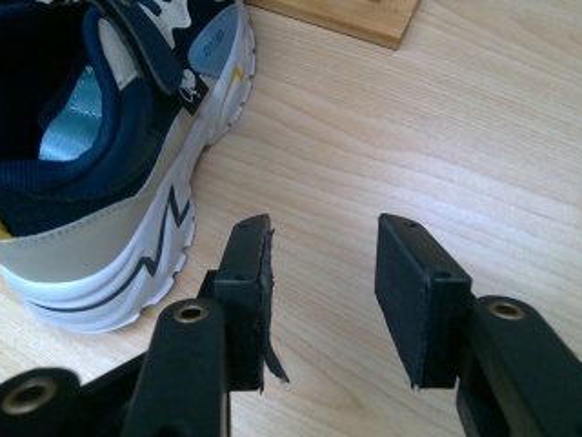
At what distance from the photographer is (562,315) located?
179 millimetres

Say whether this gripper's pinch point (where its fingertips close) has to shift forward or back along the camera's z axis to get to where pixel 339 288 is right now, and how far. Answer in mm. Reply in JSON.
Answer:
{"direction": "forward", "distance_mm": 81}

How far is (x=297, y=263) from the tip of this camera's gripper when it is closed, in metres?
0.088

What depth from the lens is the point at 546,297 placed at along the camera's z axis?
0.182 m

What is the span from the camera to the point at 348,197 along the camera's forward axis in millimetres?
208

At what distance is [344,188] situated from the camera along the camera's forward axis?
0.210 m

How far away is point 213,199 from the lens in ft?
0.705

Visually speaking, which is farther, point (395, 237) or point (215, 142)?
point (215, 142)

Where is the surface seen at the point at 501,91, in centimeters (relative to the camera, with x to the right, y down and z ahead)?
(11.8, -7.1, 22.0)

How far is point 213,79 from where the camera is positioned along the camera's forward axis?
0.202m

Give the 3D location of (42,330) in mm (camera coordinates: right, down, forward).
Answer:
(-126, 57, 200)

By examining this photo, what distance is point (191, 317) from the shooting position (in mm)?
72

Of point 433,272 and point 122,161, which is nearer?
point 433,272

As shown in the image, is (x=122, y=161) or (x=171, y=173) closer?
(x=122, y=161)

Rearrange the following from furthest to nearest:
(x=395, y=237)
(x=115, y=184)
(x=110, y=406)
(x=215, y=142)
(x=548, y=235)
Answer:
(x=215, y=142), (x=548, y=235), (x=115, y=184), (x=395, y=237), (x=110, y=406)

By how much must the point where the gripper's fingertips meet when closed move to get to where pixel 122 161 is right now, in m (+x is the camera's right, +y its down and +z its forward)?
(-0.071, -0.028, 0.034)

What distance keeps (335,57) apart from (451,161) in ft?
0.306

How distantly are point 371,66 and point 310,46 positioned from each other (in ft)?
0.133

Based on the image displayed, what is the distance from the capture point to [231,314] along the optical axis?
76 millimetres

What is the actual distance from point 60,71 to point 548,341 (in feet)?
0.707

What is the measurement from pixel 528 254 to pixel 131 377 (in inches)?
7.39

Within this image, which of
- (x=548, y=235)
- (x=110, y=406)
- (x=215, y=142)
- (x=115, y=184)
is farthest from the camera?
(x=215, y=142)

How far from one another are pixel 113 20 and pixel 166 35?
0.107ft

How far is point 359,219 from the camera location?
204 mm

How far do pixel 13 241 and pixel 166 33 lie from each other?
106mm

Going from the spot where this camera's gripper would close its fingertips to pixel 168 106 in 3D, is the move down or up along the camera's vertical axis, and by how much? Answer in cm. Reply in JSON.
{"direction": "up", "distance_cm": 5.4}

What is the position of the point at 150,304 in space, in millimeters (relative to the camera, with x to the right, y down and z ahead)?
(-71, 43, 198)
